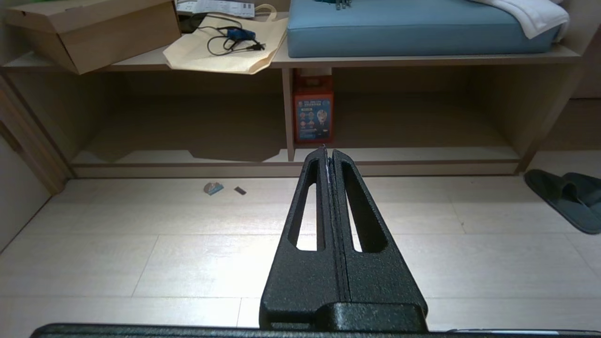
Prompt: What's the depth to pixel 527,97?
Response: about 100.2 centimetres

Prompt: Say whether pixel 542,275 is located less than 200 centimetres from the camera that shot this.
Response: yes

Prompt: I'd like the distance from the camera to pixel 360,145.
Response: about 111.4 centimetres

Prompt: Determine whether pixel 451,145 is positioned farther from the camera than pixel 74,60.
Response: yes

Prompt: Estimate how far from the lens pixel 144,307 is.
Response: about 75.8 centimetres

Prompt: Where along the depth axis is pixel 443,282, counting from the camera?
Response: about 78.9 centimetres

